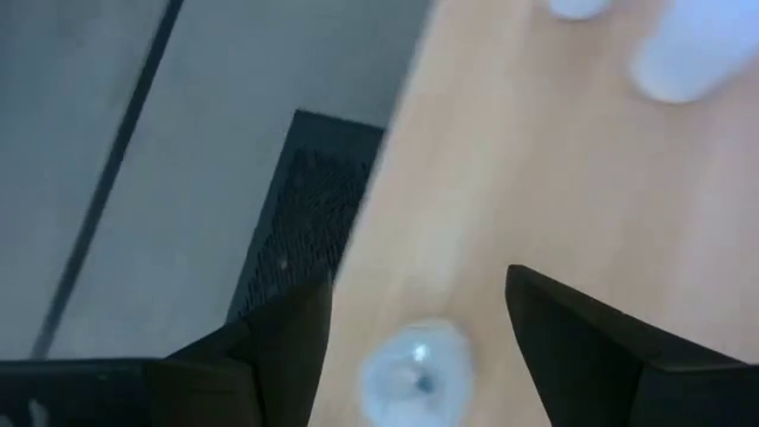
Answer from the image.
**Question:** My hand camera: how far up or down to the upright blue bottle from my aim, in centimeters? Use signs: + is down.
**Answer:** 6.1

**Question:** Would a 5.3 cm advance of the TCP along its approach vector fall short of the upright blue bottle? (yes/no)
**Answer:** no

